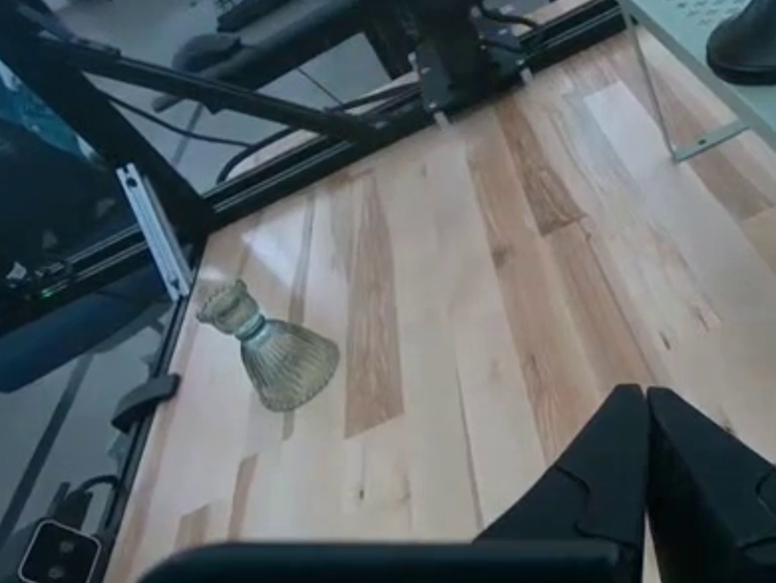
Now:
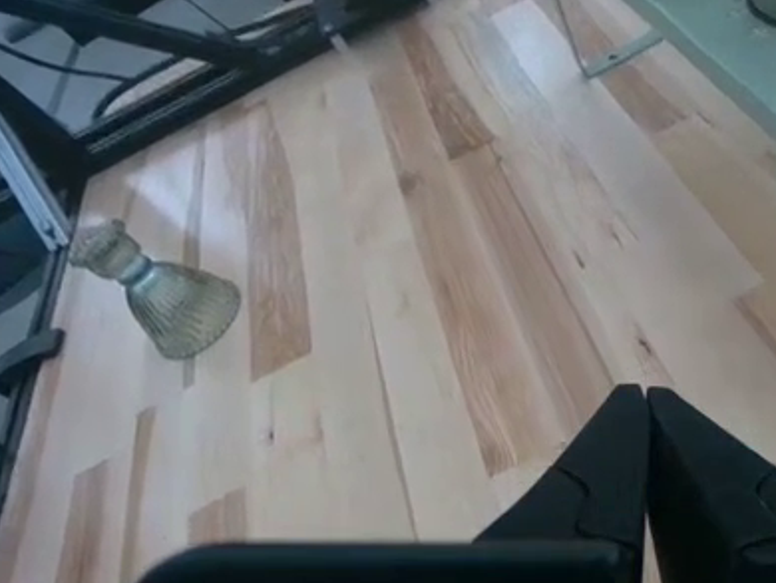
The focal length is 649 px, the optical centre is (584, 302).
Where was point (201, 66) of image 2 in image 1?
[315, 137]
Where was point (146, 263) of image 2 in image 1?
[261, 321]
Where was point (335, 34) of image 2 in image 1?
[438, 111]
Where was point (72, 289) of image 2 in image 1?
[189, 337]
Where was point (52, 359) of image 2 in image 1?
[168, 401]
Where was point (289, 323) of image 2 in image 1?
[383, 384]
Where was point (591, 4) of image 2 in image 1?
[682, 91]
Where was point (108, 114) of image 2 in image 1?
[231, 177]
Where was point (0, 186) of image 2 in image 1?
[138, 238]
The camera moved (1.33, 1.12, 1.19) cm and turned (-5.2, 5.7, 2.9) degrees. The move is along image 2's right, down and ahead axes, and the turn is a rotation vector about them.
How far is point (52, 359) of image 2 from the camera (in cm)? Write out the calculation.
In image 1: (168, 401)
Lens distortion: small
Without the rotation = (168, 401) rotated by (5.2, -5.7, -2.9) degrees = (81, 370)
Disparity in x = 81 − 52 = 29 px
Pixels from centre = 81 − 584 = -503 px
Depth = (focal length × move right − pixels from centre × move ahead) ÷ disparity = (649 × 1.33 − (-503) × 1.19) ÷ 29 = (863.17 − (-598.57)) ÷ 29 = 1461.74 ÷ 29 = 50.4 cm
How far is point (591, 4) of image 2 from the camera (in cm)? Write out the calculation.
In image 1: (682, 91)
Lens distortion: small
Without the rotation = (682, 91) rotated by (5.2, -5.7, -2.9) degrees = (606, 23)
Disparity in y = 23 − 4 = 19 px
Pixels from centre = 23 − 302 = -279 px
Depth = (focal length × move down − pixels from centre × move ahead) ÷ disparity = (649 × 1.12 − (-279) × 1.19) ÷ 19 = (726.88 − (-332.01)) ÷ 19 = 1058.89 ÷ 19 = 55.7 cm
